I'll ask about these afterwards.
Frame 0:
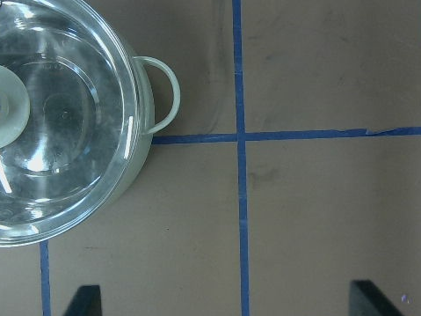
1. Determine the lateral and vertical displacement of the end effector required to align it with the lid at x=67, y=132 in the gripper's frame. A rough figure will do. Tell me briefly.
Just 15 cm to the left and 4 cm up.
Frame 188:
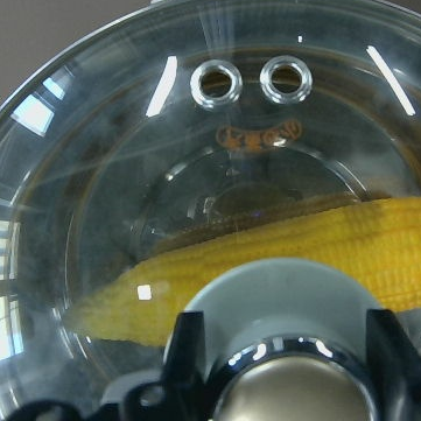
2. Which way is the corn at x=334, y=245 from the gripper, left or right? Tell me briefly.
Should be right.
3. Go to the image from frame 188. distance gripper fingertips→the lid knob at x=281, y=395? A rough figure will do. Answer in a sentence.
The lid knob at x=281, y=395 is 3 cm away.
